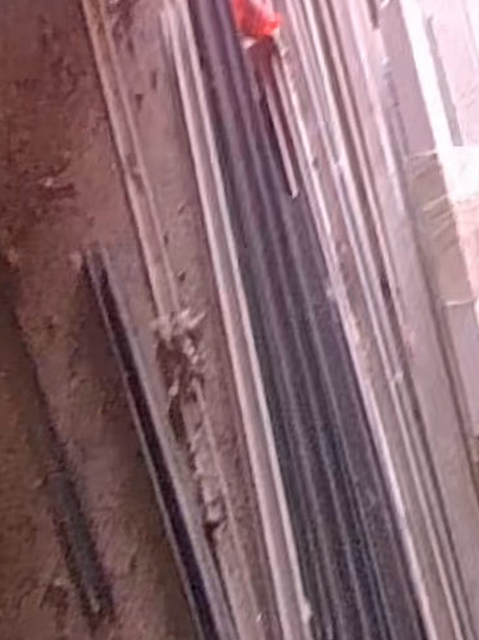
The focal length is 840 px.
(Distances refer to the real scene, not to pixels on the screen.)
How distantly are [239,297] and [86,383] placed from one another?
0.158 m

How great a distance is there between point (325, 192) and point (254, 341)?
153mm

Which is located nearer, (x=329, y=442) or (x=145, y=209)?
(x=329, y=442)

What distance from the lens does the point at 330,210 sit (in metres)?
0.759

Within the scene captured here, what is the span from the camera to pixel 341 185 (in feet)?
2.516

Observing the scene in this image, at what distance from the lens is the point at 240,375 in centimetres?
74.2

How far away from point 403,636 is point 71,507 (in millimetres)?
296

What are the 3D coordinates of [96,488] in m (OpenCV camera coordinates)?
(-0.121, 0.143, 0.762)

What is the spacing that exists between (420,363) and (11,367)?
0.366 m

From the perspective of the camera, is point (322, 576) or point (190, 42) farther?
point (190, 42)

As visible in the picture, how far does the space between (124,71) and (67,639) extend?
0.520 metres

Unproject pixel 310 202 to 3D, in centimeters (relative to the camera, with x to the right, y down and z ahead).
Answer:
(6.5, -10.8, 76.2)

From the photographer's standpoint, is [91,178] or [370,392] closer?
[370,392]

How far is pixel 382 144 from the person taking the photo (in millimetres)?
775

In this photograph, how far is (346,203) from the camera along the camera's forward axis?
76.1 cm

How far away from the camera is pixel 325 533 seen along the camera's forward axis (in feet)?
2.293

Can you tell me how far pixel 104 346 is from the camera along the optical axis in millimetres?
778

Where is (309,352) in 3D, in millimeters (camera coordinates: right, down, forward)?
(61, 28, 727)

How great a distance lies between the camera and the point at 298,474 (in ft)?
2.333

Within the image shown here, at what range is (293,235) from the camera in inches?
29.58

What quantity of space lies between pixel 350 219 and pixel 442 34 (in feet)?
0.603
